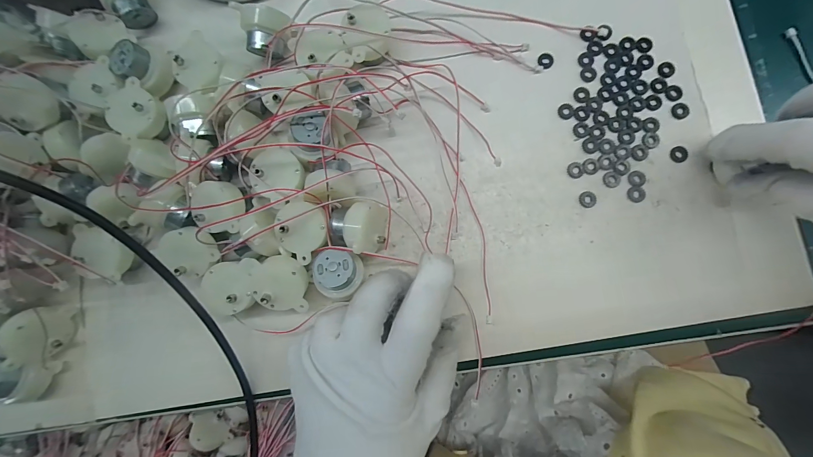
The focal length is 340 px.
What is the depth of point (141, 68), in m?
0.22
